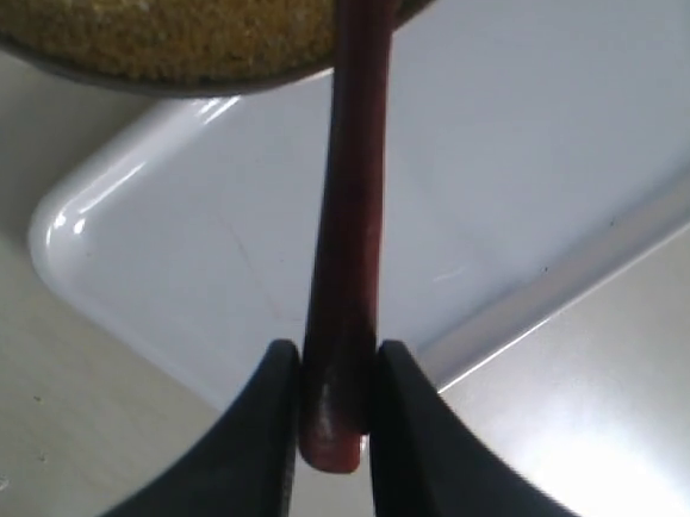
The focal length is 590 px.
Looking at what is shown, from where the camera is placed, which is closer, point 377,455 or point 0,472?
point 377,455

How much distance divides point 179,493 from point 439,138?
0.607 feet

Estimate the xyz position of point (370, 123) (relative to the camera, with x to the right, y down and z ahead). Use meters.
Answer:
(0.005, -0.025, 0.107)

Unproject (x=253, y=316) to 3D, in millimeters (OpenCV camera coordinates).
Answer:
(-39, 25, 252)

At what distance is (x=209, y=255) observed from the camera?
229 mm

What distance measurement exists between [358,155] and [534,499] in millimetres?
62

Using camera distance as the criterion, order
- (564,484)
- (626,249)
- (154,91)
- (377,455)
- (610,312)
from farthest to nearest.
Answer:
(564,484) → (610,312) → (626,249) → (154,91) → (377,455)

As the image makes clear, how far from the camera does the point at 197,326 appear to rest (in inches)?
9.70

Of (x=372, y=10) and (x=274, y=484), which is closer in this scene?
(x=274, y=484)

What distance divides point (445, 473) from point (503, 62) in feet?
0.598

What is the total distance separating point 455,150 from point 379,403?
0.156 m

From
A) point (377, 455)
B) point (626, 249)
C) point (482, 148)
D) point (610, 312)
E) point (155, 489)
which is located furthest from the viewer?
point (610, 312)

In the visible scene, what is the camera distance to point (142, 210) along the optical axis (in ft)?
0.690

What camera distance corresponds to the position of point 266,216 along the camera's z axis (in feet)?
0.744

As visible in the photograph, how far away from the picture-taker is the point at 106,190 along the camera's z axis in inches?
7.94

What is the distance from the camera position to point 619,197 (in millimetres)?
274

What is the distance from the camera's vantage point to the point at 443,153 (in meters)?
0.234

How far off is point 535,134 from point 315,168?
9.4cm

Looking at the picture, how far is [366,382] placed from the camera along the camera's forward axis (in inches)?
4.17

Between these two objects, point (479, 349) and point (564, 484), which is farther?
point (564, 484)

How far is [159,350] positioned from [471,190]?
147mm

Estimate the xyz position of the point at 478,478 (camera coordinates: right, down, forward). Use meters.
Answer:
(0.016, 0.027, 0.074)

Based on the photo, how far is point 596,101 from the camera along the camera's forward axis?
241 mm
